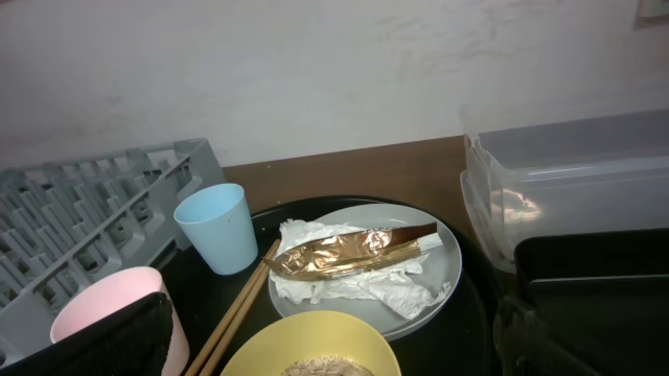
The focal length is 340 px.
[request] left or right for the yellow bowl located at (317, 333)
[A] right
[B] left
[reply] B
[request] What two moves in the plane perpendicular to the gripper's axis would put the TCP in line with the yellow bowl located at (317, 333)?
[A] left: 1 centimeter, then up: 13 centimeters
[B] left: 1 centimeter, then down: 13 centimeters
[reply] B
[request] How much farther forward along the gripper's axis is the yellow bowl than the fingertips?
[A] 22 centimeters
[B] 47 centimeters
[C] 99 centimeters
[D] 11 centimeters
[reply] D
